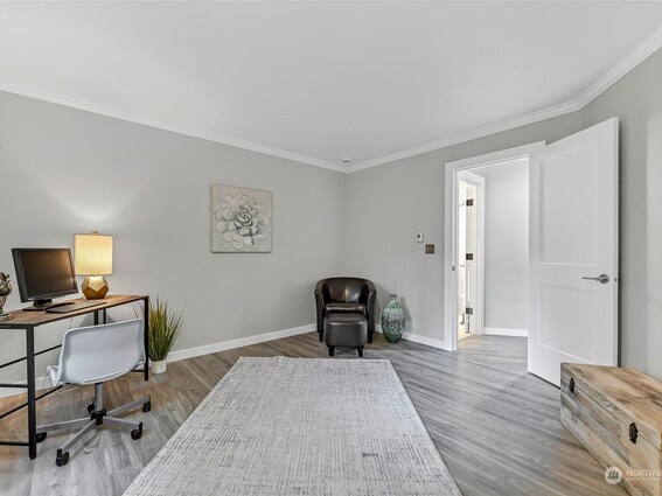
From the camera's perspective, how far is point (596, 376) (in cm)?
203

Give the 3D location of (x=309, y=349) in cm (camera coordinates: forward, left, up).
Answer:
(368, 26, -120)

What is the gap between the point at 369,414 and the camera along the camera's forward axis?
7.22 feet

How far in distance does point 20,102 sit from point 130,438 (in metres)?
2.71

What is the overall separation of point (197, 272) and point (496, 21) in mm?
3268

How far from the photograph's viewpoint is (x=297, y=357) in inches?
133

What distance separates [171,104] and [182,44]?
0.95 meters

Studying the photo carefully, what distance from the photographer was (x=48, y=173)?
8.26 ft

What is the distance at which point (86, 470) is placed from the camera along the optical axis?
160 centimetres

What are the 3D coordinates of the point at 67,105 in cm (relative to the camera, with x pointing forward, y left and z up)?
(260, 228, 123)

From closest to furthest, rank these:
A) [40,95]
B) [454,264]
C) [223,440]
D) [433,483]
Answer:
[433,483], [223,440], [40,95], [454,264]

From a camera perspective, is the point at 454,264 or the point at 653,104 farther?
the point at 454,264

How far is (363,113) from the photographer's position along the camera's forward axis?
299 centimetres

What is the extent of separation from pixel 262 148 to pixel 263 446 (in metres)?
3.22

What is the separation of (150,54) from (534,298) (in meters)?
3.75

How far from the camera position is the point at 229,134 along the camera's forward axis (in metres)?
3.51

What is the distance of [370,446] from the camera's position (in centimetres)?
184

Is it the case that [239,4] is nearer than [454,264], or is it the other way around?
[239,4]

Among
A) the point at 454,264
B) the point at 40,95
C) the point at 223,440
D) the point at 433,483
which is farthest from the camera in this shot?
the point at 454,264

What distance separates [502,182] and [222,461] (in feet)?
15.3

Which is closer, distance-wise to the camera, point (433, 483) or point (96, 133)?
point (433, 483)

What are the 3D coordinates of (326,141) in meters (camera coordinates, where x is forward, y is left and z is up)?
(3.76, 0.07, 1.27)

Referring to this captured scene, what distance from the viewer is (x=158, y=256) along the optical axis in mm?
3097
